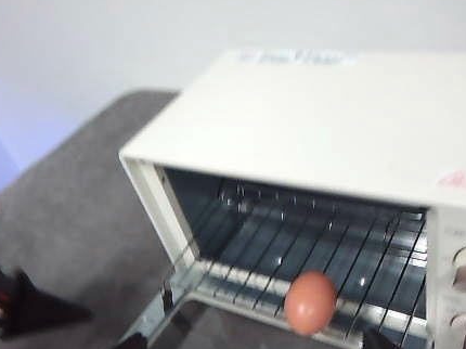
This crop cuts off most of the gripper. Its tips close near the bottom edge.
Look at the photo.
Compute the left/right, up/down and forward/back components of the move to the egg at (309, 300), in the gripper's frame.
Shift 4.8 centimetres right, 14.0 centimetres down and 27.0 centimetres forward.
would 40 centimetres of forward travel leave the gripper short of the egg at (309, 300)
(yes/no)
no
